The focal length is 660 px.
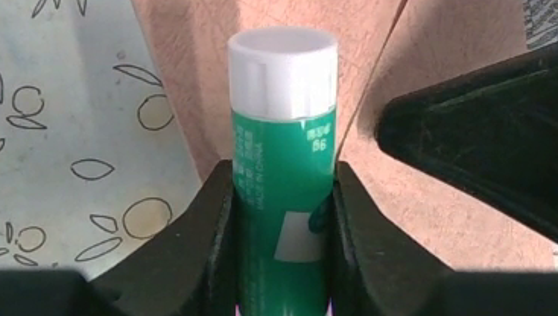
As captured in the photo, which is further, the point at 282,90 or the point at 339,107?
the point at 339,107

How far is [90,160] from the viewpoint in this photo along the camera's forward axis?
136mm

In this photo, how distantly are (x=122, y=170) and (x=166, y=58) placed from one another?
0.026m

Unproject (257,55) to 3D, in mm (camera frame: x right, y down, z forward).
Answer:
(-3, -17, 108)

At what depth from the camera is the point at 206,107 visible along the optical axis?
0.146 metres

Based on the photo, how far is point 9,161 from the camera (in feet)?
0.419

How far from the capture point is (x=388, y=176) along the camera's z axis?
180mm

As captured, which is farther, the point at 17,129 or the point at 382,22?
the point at 382,22

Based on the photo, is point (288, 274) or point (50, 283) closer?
point (50, 283)

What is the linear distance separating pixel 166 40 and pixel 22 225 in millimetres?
47

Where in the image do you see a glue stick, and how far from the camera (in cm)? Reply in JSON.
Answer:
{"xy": [283, 91], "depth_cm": 11.0}

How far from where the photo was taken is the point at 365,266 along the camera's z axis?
0.087 m

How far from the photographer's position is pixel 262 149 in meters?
0.115

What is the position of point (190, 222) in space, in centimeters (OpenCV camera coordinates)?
(-1.4, 1.0, 10.6)

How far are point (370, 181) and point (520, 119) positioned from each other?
44 mm

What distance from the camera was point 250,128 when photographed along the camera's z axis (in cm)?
11.5

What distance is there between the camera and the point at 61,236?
138mm

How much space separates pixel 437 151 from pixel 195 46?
6.4 centimetres
